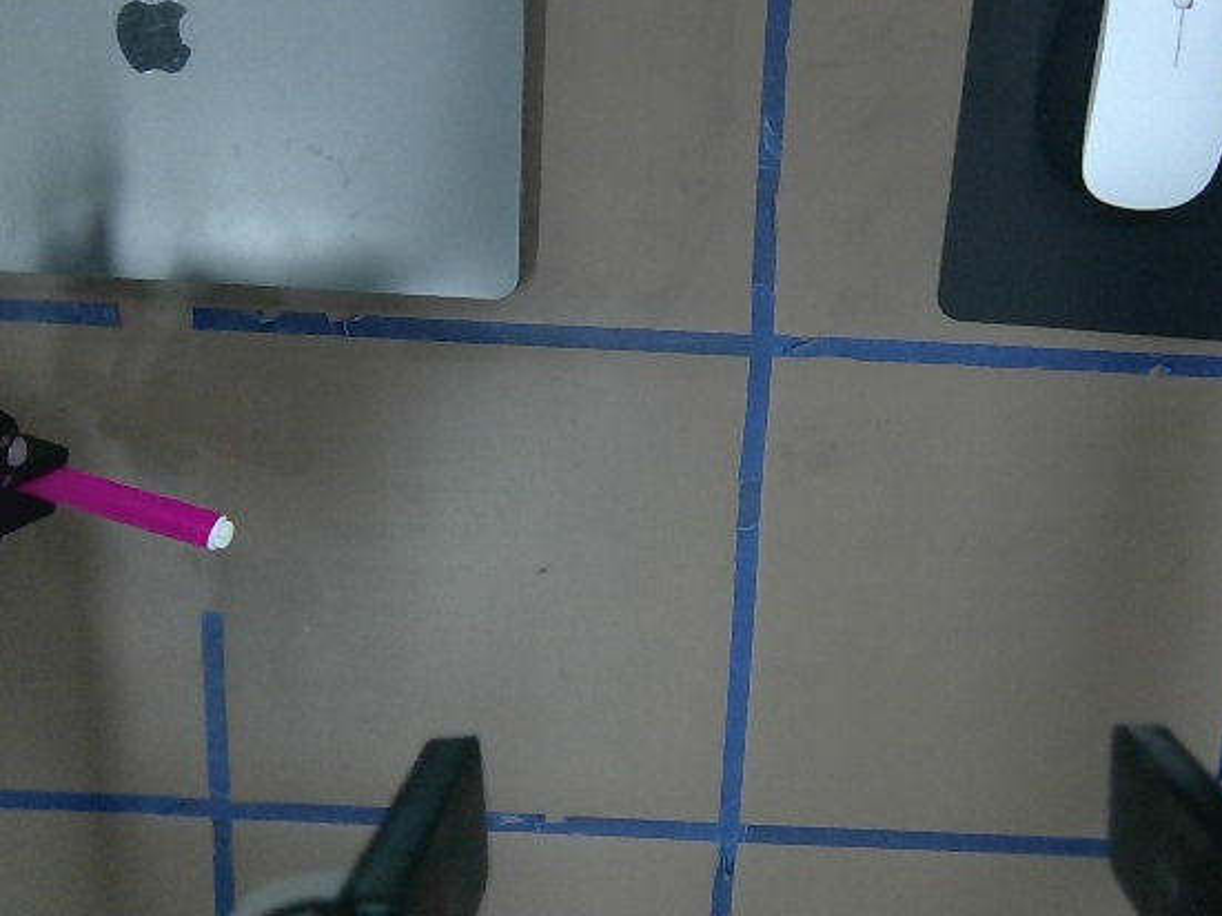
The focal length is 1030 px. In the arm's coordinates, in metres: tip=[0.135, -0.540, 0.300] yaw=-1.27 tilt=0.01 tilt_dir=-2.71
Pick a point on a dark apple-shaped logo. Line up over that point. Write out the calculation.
Dark apple-shaped logo: pixel (149, 34)
Going straight down, the gripper lands at: (742, 430)
Offset right in the image ≈ -0.241 m
Offset up in the image ≈ 0.173 m
Image right, in the arm's axes = (cos(yaw), sin(yaw)) = (cos(-1.27), sin(-1.27)) = (0.296, -0.955)
Image up, in the arm's axes = (-sin(yaw), cos(yaw)) = (0.955, 0.296)
Move = offset right × image right + offset up × image up = -0.241 × (0.296, -0.955) + 0.173 × (0.955, 0.296) = (0.094, 0.281) m
New position = tip + move = (0.135, -0.540) + (0.094, 0.281) = (0.229, -0.259) m
Distance to move = √(0.094² + 0.281²) = 0.296 m
Lined up before the move (within 0.02 m)? 0.296 ≥ 0.02, so no
